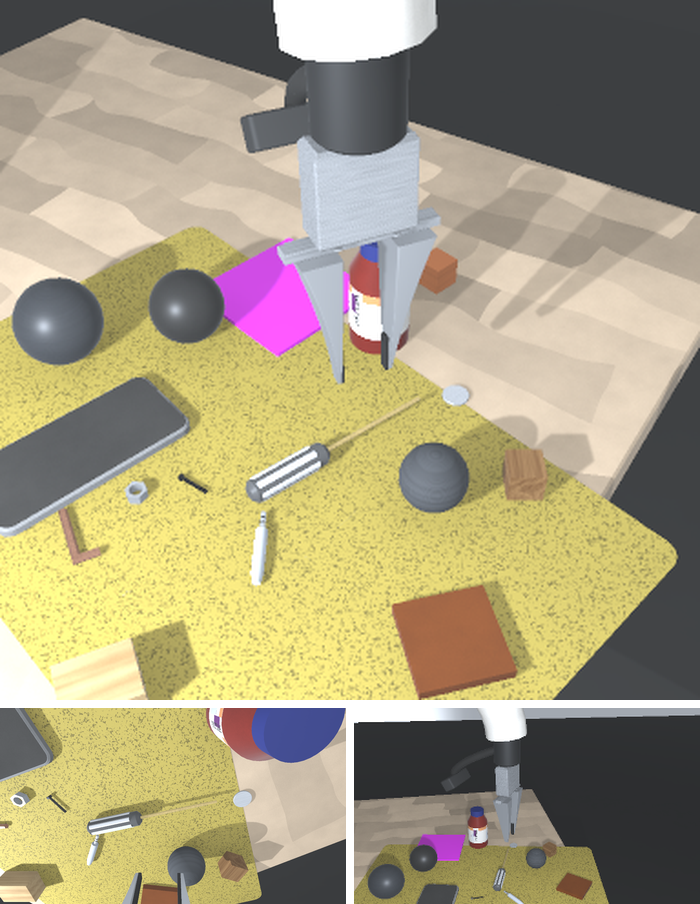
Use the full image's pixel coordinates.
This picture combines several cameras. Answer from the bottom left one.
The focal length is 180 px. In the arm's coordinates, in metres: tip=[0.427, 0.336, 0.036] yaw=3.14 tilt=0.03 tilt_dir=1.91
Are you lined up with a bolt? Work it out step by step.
Bolt: pixel (56, 803)
Going straight down, the gripper lands at: (163, 818)
Error right in the picture: about -0.112 m
Error up in the picture: about 0.021 m
Picture right, in the arm's axes = (cos(yaw), sin(yaw)) = (cos(3.14), sin(3.14)) = (-1.000, 0.002)
Picture up, in the arm's axes = (-sin(yaw), cos(yaw)) = (-0.002, -1.000)
Move = error right * picture right + error up * picture up = -0.112 * (-1.000, 0.002) + 0.021 * (-0.002, -1.000) = (0.112, -0.021) m
Goal = tip + move = (0.427, 0.336) + (0.112, -0.021) = (0.539, 0.315) m
Distance to move = sqrt(0.112^2 + (-0.021)^2) = 0.114 m
Lined up (within 0.02 m)? 0.114 >= 0.02, so no
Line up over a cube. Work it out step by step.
Cube: pixel (232, 866)
Going straight down, the gripper lands at: (163, 818)
Error right in the picture: about 0.080 m
Error up in the picture: about -0.052 m
Picture right, in the arm's axes = (cos(yaw), sin(yaw)) = (cos(3.14), sin(3.14)) = (-1.000, 0.002)
Picture up, in the arm's axes = (-sin(yaw), cos(yaw)) = (-0.002, -1.000)
Move = error right * picture right + error up * picture up = 0.080 * (-1.000, 0.002) + (-0.052) * (-0.002, -1.000) = (-0.080, 0.052) m
Goal = tip + move = (0.427, 0.336) + (-0.080, 0.052) = (0.347, 0.388) m
Distance to move = sqrt((-0.080)^2 + 0.052^2) = 0.095 m
Lined up to begin with (within 0.02 m)? 0.095 >= 0.02, so no
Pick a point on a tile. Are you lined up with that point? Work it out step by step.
Tile: pixel (159, 895)
Going straight down, the gripper lands at: (163, 818)
Error right in the picture: about -0.009 m
Error up in the picture: about -0.130 m
Picture right, in the arm's axes = (cos(yaw), sin(yaw)) = (cos(3.14), sin(3.14)) = (-1.000, 0.002)
Picture up, in the arm's axes = (-sin(yaw), cos(yaw)) = (-0.002, -1.000)
Move = error right * picture right + error up * picture up = -0.009 * (-1.000, 0.002) + (-0.130) * (-0.002, -1.000) = (0.009, 0.130) m
Goal = tip + move = (0.427, 0.336) + (0.009, 0.130) = (0.436, 0.466) m
Distance to move = sqrt(0.009^2 + 0.130^2) = 0.130 m
Lined up (within 0.02 m)? 0.130 >= 0.02, so no
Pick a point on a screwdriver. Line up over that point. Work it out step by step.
Screwdriver: pixel (128, 820)
Going straight down, the gripper lands at: (163, 818)
Error right in the picture: about -0.036 m
Error up in the picture: about 0.009 m
Picture right, in the arm's axes = (cos(yaw), sin(yaw)) = (cos(3.14), sin(3.14)) = (-1.000, 0.002)
Picture up, in the arm's axes = (-sin(yaw), cos(yaw)) = (-0.002, -1.000)
Move = error right * picture right + error up * picture up = -0.036 * (-1.000, 0.002) + 0.009 * (-0.002, -1.000) = (0.036, -0.009) m
Goal = tip + move = (0.427, 0.336) + (0.036, -0.009) = (0.463, 0.327) m
Distance to move = sqrt(0.036^2 + (-0.009)^2) = 0.037 m
Lined up to begin with (within 0.02 m)? 0.037 >= 0.02, so no
